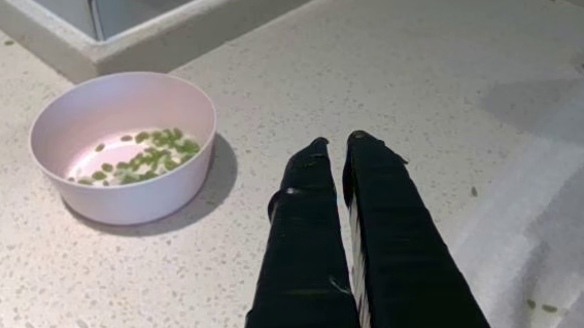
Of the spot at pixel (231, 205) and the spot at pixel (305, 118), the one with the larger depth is the spot at pixel (305, 118).
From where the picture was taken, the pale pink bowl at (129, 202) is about 39 centimetres away.
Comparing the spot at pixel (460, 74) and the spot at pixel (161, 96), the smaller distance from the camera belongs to the spot at pixel (161, 96).
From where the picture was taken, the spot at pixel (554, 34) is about 59 centimetres away.
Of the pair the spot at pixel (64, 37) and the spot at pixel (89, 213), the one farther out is the spot at pixel (64, 37).
